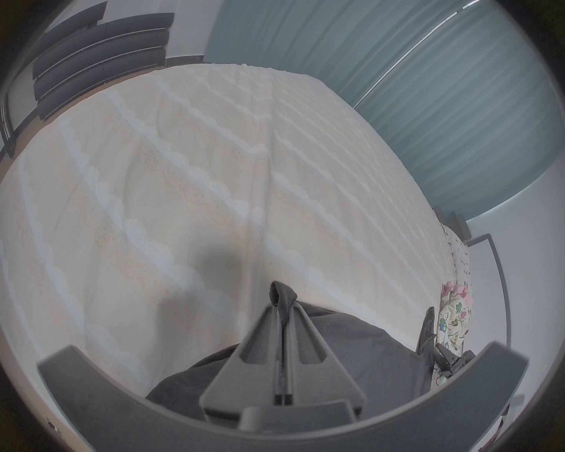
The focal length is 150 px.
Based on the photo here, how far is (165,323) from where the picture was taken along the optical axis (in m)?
0.077

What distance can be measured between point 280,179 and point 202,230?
0.108 metres

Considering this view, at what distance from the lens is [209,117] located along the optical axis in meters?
0.171

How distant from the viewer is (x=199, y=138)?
0.496 ft

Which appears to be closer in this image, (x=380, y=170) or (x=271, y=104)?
(x=271, y=104)

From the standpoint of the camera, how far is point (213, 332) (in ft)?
0.296

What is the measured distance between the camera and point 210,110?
0.575 ft

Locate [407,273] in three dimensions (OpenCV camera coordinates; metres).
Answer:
(0.264, 0.100, 0.261)

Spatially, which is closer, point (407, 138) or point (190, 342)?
point (190, 342)

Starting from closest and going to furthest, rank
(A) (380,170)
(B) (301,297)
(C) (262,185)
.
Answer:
(B) (301,297), (C) (262,185), (A) (380,170)

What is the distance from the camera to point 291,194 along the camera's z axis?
0.179 meters

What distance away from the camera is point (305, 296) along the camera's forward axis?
136mm

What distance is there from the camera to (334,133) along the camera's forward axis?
348mm

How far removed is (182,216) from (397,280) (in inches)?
13.06

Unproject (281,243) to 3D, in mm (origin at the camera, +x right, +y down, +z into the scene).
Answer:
(-1, 17, 146)

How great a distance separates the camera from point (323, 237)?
0.176m

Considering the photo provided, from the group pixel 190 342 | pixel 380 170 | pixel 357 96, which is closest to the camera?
pixel 190 342

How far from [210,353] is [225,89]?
1.203 feet

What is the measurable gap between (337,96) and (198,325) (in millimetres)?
1157

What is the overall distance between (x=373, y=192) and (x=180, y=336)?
0.388 meters

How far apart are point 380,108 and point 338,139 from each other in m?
1.151

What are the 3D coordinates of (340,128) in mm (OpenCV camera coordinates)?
(176, -296, 399)

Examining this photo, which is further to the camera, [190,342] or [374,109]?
[374,109]
